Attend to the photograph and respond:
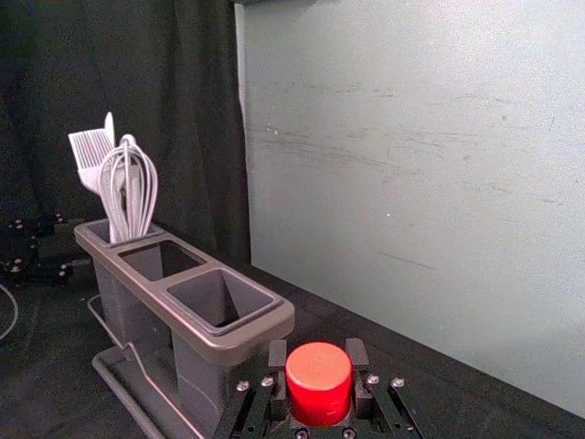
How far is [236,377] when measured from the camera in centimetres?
21.2

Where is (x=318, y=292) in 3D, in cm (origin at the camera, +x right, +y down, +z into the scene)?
(7.0, 18.9, 95.0)

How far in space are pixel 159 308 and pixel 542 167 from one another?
59.6cm

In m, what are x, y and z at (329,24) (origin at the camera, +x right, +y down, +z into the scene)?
(0.077, -0.399, 0.728)

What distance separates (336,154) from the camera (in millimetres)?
799

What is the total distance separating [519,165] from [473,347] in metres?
0.366

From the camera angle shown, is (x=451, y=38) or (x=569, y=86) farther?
(x=451, y=38)

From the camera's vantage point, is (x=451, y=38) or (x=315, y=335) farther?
(x=451, y=38)

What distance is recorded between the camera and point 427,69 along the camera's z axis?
63.0 cm

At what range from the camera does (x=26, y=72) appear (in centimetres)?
69.8

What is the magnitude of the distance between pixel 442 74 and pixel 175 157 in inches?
25.40

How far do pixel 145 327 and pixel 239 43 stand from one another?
0.779 metres

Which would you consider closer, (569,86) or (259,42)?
(569,86)

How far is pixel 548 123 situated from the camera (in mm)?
538

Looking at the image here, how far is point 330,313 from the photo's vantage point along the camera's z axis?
487 millimetres

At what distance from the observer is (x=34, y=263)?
38.5cm

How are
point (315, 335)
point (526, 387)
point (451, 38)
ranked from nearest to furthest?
1. point (315, 335)
2. point (451, 38)
3. point (526, 387)

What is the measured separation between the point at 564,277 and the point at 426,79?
15.84 inches

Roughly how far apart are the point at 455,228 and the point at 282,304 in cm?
54.5

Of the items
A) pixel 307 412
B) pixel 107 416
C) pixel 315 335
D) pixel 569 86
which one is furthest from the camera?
pixel 569 86

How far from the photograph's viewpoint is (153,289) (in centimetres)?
23.1

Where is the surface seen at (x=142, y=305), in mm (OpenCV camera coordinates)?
(-136, 78, 325)

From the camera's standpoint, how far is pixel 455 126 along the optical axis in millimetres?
624
